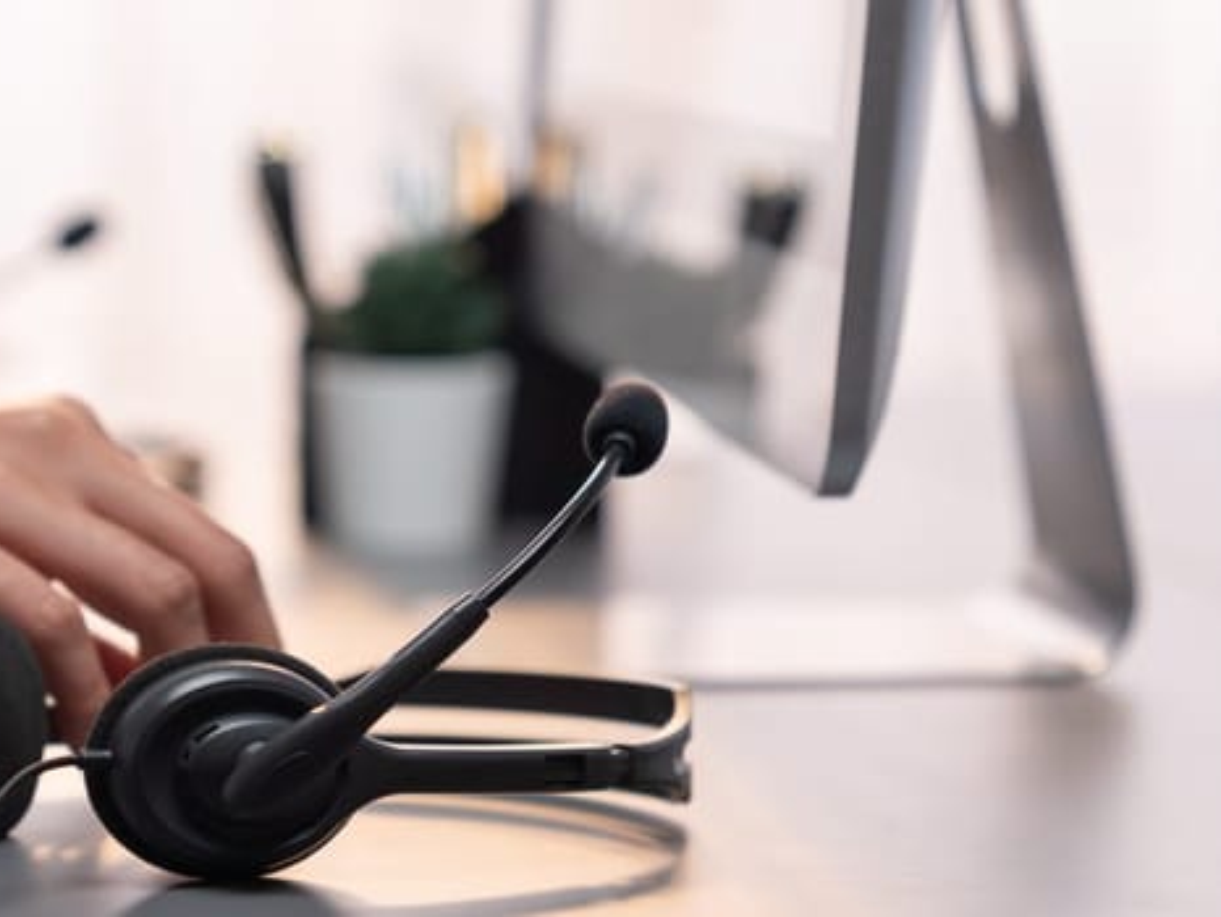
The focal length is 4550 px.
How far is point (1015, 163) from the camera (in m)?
1.316
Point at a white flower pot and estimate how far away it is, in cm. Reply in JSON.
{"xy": [410, 449], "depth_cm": 171.9}
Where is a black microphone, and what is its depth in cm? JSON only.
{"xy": [386, 685], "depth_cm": 101.5}
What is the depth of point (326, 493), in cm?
175.0
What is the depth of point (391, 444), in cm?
171.9
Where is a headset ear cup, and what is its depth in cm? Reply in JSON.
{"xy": [166, 755], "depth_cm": 102.9}
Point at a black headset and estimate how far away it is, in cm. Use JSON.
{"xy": [279, 724], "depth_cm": 102.7}
